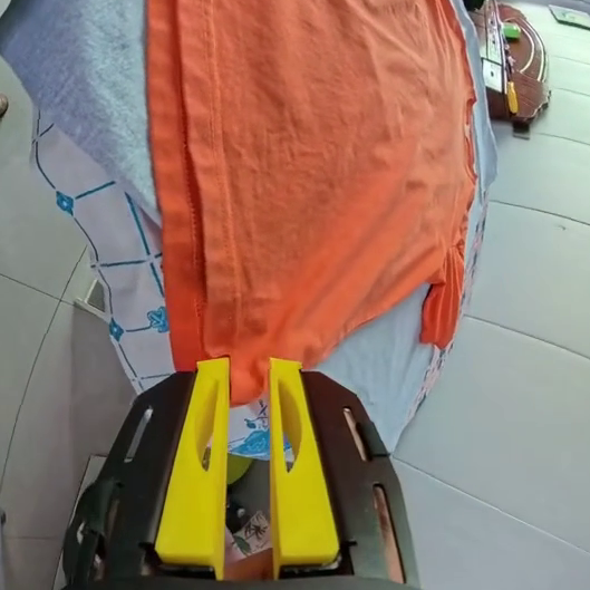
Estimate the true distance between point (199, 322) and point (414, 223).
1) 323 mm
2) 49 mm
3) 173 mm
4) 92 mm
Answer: 1) 323 mm
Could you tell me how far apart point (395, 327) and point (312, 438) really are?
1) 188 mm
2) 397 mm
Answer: 2) 397 mm
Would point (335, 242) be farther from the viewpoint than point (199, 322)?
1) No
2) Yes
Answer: 2) Yes
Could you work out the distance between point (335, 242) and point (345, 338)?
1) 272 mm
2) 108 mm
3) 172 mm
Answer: 2) 108 mm
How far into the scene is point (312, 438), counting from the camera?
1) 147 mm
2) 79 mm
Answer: 2) 79 mm
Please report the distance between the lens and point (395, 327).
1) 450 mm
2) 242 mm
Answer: 1) 450 mm
